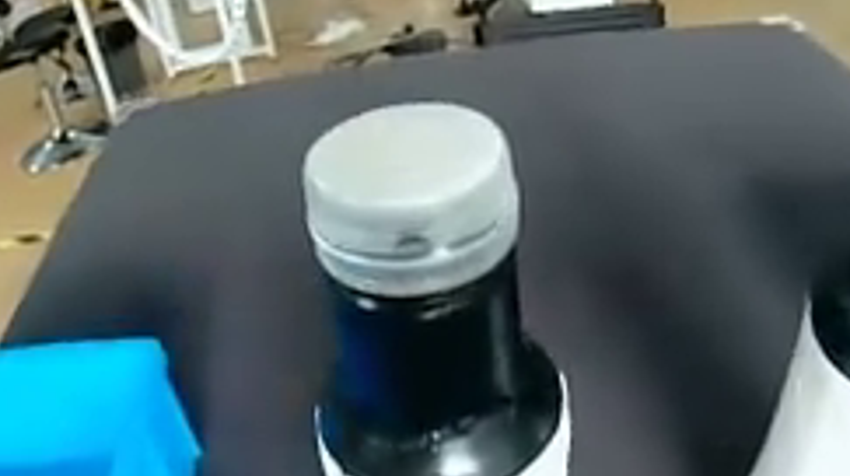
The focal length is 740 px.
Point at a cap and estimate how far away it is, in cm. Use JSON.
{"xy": [407, 187], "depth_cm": 12.8}
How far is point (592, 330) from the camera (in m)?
0.37
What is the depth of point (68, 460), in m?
0.33
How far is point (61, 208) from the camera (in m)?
2.14
